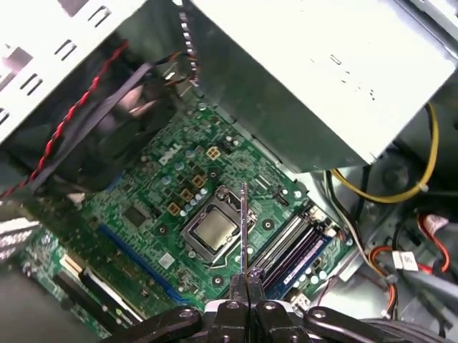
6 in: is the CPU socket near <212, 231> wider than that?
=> No.
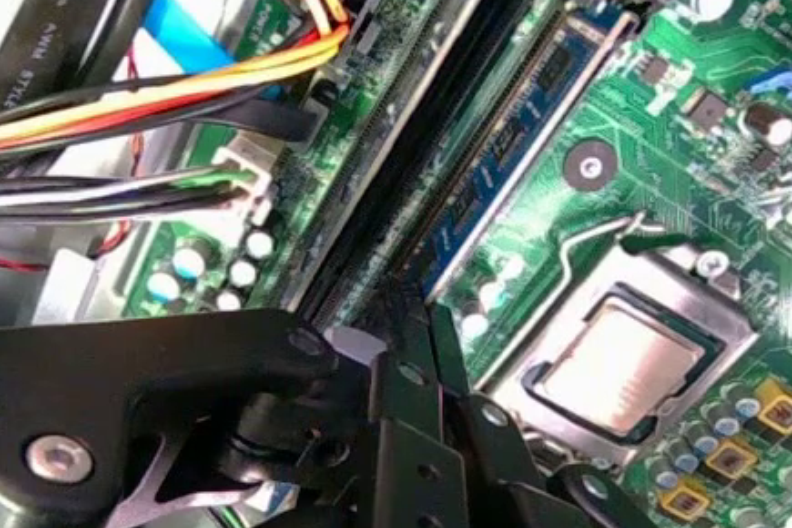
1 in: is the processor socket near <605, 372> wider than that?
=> Yes.
